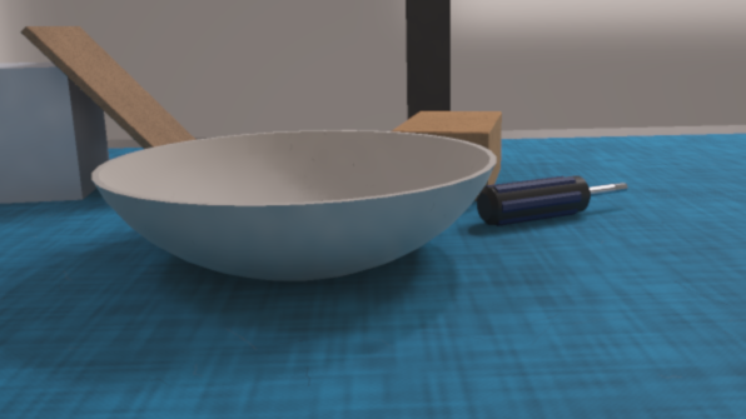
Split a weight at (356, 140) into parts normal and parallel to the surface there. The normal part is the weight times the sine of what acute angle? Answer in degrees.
24
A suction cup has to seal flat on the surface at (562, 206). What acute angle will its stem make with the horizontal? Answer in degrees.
22
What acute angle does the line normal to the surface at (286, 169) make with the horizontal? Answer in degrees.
40
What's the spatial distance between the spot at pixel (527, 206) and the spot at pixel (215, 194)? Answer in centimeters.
17.3
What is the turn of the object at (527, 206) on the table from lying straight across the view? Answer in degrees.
23
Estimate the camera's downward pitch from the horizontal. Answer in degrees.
14
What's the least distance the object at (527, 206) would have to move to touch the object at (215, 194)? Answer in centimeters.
2.1
